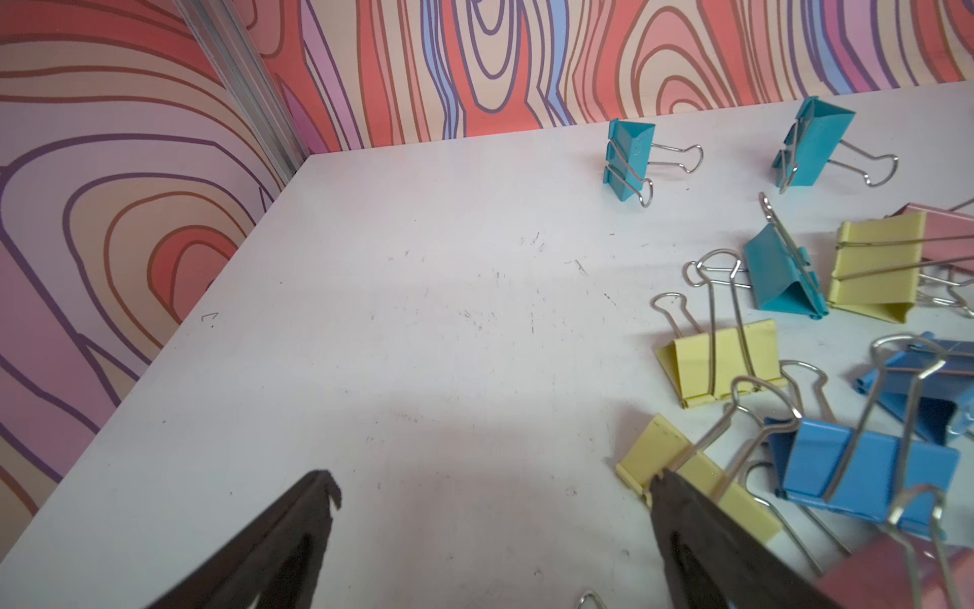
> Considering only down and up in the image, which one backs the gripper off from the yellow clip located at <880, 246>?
down
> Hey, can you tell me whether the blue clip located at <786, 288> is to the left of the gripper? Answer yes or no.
no
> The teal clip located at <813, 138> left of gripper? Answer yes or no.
no
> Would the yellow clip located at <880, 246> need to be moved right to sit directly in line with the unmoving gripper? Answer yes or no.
no
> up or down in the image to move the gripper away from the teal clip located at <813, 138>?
down
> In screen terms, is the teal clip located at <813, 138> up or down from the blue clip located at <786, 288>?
up
